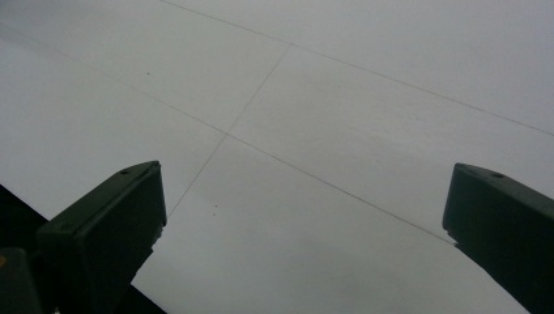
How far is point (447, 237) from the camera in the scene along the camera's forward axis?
0.516ft

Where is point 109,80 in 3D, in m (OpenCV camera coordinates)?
(-0.138, -0.064, 0.234)

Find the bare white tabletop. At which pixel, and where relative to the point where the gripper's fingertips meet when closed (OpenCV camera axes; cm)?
(327,118), offset (2.7, -3.5, 8.5)

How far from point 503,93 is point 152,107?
25.1cm

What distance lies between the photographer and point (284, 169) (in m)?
0.185

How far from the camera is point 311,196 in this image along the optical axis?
176 mm

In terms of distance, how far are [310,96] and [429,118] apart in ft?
0.267

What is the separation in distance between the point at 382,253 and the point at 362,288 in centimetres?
2.2

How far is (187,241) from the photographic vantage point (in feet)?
0.566

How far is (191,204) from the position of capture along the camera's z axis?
0.597 ft

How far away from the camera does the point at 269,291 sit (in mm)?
156

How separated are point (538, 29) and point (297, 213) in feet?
0.738

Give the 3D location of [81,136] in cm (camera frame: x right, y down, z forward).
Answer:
(-14.7, -1.6, 21.4)

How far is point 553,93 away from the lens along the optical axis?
18.6 cm

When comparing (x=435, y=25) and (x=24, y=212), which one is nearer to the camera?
(x=24, y=212)

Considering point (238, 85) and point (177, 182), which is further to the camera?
point (238, 85)

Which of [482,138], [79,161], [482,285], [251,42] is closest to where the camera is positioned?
[482,285]

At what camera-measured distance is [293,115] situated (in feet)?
0.659
